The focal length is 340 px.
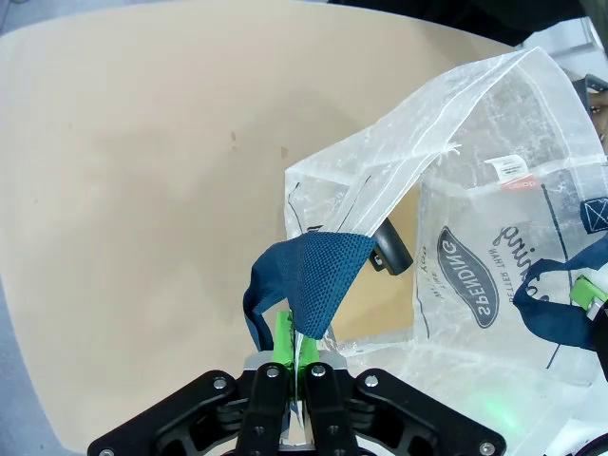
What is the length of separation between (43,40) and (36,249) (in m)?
0.267

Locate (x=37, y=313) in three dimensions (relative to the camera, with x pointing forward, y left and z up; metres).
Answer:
(0.333, 0.319, -0.097)

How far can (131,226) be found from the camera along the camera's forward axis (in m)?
0.358

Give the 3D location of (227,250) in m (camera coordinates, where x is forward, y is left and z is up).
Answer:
(0.388, 0.078, -0.017)

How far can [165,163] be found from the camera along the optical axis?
1.188 feet

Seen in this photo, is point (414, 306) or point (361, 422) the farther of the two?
point (414, 306)

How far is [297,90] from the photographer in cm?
39.1

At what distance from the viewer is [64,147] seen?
12.93 inches

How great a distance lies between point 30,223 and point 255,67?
1.078ft

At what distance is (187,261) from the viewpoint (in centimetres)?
37.7

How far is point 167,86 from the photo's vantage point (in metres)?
0.353

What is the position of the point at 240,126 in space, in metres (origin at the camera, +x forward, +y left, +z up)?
(0.379, 0.064, 0.125)

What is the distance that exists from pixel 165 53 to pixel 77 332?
0.349 metres

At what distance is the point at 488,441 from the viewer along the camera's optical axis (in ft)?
0.216

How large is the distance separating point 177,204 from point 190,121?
96mm

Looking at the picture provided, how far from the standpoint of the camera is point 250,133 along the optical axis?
38.3 cm

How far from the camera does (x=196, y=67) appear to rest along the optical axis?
1.177 ft

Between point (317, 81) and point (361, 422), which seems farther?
point (317, 81)

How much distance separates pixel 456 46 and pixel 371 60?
0.158m

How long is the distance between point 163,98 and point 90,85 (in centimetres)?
9.6
